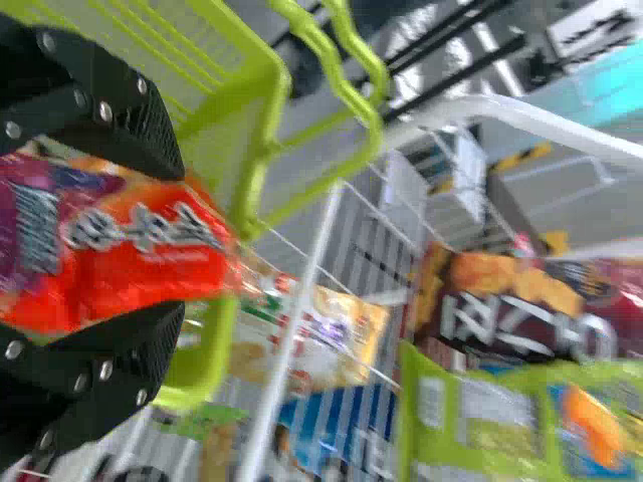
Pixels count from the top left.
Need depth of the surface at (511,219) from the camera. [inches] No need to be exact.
54 inches, roughly.
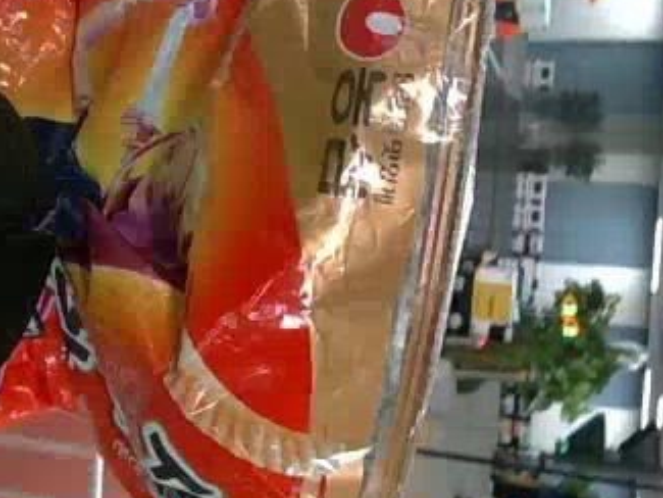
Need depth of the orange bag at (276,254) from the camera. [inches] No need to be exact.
5 inches, roughly.
